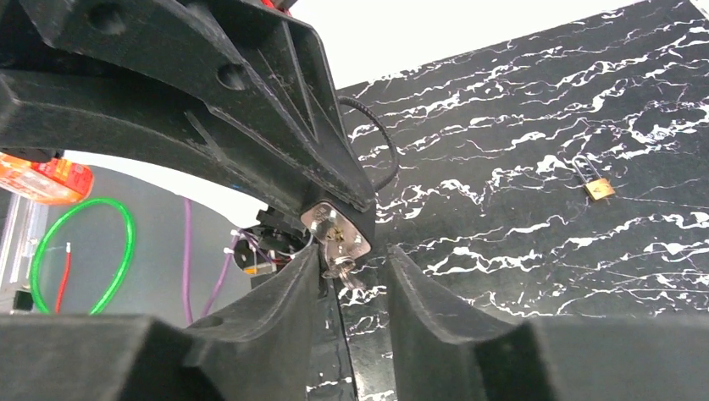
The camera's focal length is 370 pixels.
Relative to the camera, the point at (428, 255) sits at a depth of 52.4 cm.
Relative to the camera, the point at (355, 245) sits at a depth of 15.2 cm.
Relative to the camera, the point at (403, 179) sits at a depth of 58.1 cm.
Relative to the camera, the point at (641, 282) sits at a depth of 46.2 cm.
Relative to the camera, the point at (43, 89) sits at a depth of 9.4 cm.
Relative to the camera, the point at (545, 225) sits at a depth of 51.4 cm.
